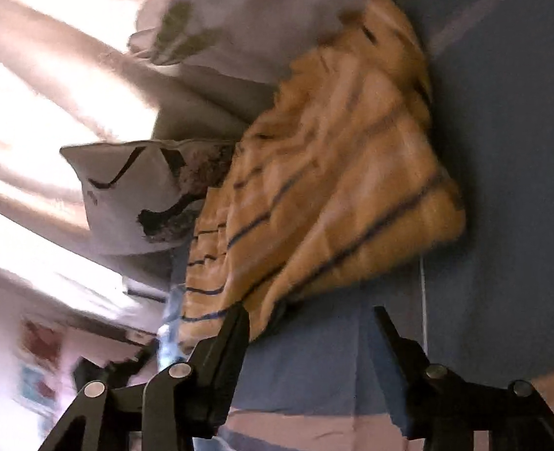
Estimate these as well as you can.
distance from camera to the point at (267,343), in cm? Estimated at 24.9 centimeters.
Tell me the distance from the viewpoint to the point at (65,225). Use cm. I'd estimate 69.9 centimeters.
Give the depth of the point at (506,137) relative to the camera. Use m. I'd estimate 0.105 meters.
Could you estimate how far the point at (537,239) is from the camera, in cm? About 8.5 centimeters.
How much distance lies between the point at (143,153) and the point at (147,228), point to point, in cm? ~17.4 centimeters
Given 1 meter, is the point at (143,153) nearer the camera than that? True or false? True
